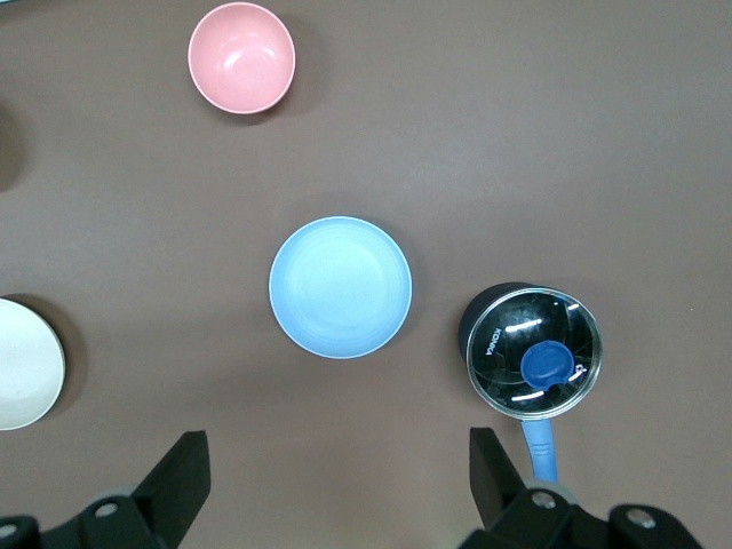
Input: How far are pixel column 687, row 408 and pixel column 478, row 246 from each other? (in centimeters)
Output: 39.7 cm
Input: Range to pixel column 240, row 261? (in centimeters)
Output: 64.2 cm
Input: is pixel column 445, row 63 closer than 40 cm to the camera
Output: No
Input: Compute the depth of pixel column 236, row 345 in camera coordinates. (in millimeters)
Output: 657 mm
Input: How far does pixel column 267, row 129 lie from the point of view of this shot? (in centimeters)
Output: 61.7 cm
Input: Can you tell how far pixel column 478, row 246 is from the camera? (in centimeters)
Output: 63.0 cm
